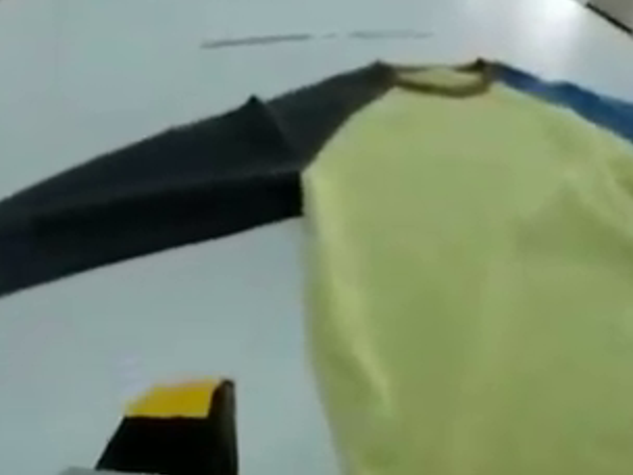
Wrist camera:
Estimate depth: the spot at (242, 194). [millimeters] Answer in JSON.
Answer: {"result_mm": 293}
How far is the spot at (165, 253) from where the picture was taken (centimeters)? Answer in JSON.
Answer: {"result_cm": 26.3}
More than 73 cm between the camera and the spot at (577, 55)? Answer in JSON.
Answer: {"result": false}
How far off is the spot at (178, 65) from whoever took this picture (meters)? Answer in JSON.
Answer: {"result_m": 0.436}
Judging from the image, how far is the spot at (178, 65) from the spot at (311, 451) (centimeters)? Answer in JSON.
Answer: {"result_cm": 39.8}
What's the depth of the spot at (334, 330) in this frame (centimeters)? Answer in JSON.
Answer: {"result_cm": 22.5}
